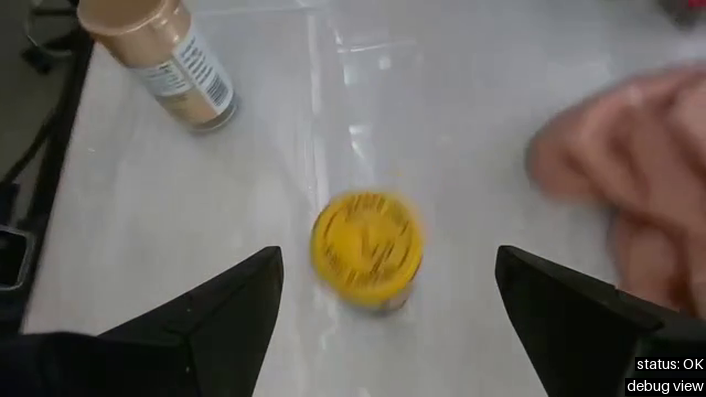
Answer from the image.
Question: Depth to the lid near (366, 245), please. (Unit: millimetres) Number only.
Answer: 148

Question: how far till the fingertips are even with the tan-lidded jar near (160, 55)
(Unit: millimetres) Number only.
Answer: 150

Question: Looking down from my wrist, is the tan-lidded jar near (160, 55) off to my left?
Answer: Yes.

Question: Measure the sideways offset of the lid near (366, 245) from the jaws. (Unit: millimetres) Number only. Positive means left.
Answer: +8

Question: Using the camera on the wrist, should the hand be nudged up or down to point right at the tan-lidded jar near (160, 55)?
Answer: up

